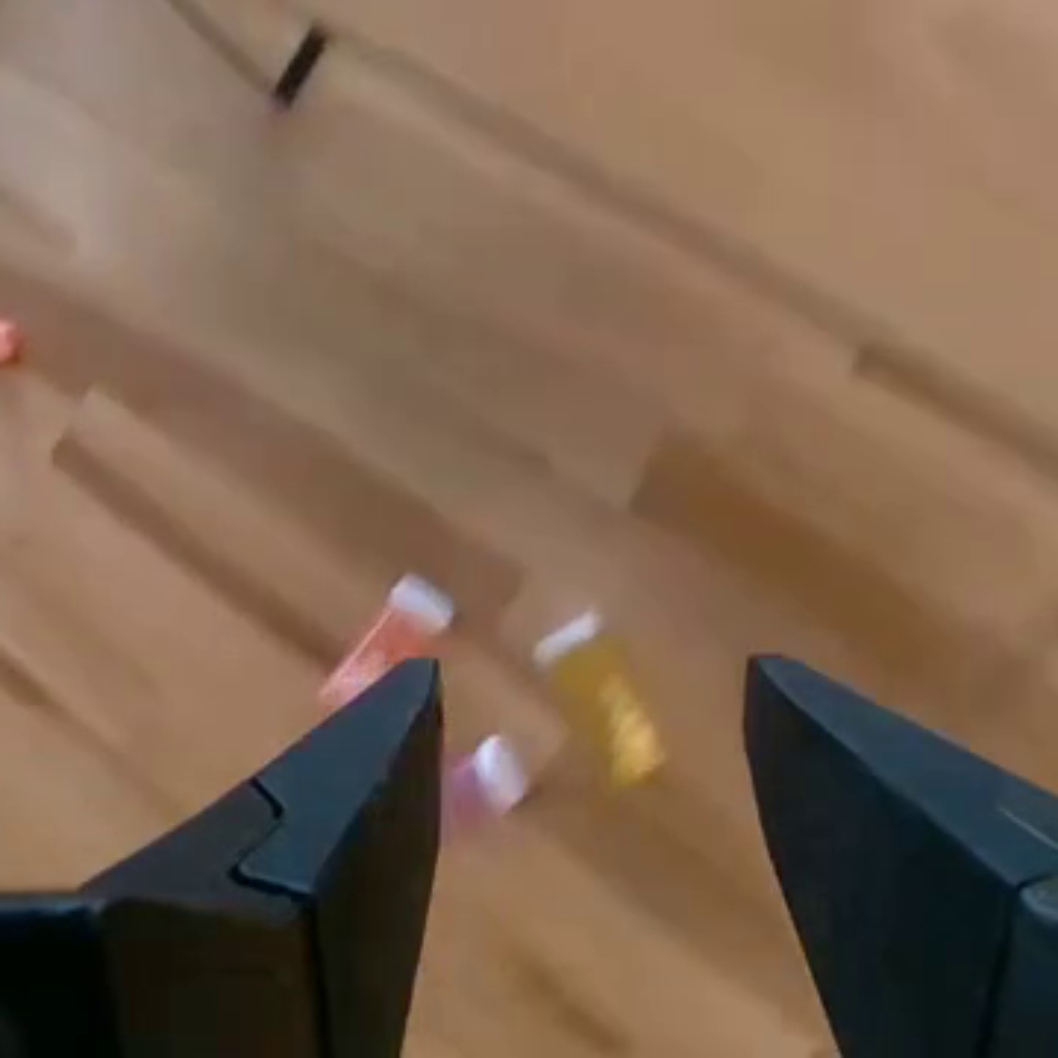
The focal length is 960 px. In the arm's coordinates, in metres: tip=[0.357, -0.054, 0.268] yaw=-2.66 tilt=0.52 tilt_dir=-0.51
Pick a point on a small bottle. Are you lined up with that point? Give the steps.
Small bottle: pixel (580, 662)
Going straight down, the gripper lands at: (758, 624)
Gap right in the picture ≈ -0.071 m
Gap up in the picture ≈ -0.016 m
Picture right, in the arm's axes = (cos(yaw), sin(yaw)) = (cos(-2.66), sin(-2.66)) = (-0.886, -0.463)
Picture up, in the arm's axes = (-sin(yaw), cos(yaw)) = (0.463, -0.886)
Move = gap right · picture right + gap up · picture up = -0.071 · (-0.886, -0.463) + (-0.016) · (0.463, -0.886) = (0.055, 0.047) m
Target = tip + move = (0.357, -0.054) + (0.055, 0.047) = (0.412, -0.007) m
Distance to move = √(0.055² + 0.047²) = 0.072 m
Lined up (within 0.02 m)? 0.072 ≥ 0.02, so no
